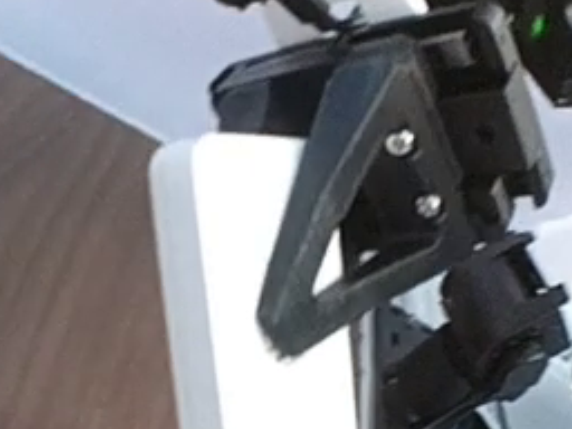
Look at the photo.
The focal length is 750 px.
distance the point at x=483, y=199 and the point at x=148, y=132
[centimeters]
Roughly 43.0 cm in a straight line.
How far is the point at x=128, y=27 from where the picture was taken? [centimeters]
61.1 cm from the camera.
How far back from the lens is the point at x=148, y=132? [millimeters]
Looks like 604 mm.
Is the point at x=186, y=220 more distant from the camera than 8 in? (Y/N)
N
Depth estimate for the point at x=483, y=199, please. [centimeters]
The camera is 21.3 cm from the point at x=483, y=199.
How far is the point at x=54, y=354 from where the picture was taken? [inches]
Looks like 15.4 in.
